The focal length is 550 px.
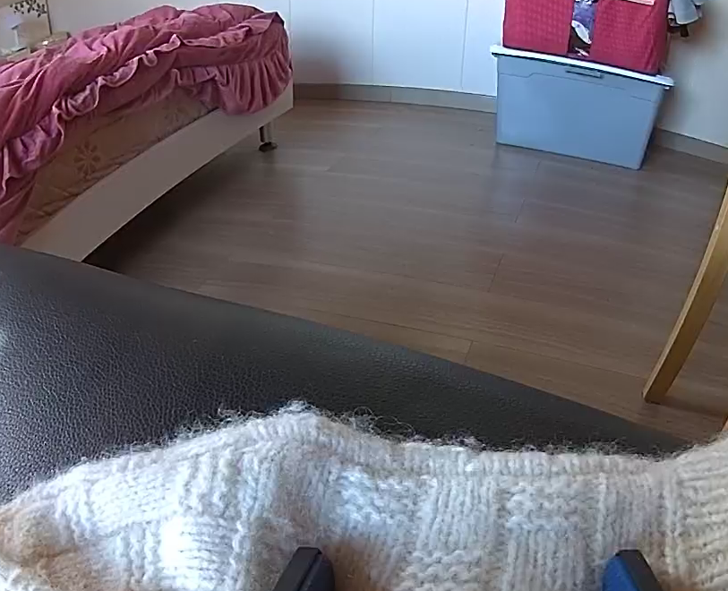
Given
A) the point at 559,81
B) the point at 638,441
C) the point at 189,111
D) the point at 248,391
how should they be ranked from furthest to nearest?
the point at 559,81, the point at 189,111, the point at 248,391, the point at 638,441

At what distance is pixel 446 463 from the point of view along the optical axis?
0.131 metres

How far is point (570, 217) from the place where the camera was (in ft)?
4.647

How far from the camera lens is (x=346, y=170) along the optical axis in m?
1.685

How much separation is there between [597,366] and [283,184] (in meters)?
1.058

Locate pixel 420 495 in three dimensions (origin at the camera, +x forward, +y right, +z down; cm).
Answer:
(12.3, 1.3, 4.7)

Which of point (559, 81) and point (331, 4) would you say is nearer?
point (559, 81)

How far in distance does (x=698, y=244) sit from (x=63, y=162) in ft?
5.080

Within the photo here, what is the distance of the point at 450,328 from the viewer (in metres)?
1.080

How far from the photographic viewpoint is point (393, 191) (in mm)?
1556

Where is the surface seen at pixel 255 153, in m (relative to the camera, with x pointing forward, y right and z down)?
(1.851, -0.382, -0.496)

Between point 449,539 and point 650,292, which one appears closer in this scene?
point 449,539

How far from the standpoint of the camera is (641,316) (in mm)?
1083

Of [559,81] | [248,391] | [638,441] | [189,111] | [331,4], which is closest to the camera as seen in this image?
[638,441]

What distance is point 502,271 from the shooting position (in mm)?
1226

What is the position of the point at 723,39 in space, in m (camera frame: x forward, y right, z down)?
(1.540, 1.202, -1.014)

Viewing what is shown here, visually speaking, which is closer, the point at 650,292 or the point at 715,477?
the point at 715,477

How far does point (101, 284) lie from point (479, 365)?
826 millimetres

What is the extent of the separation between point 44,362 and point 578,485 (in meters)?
0.211

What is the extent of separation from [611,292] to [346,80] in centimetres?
157.4

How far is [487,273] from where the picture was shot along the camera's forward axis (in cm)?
122.2

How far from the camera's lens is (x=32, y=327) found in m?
0.230

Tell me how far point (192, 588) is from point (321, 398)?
0.271ft
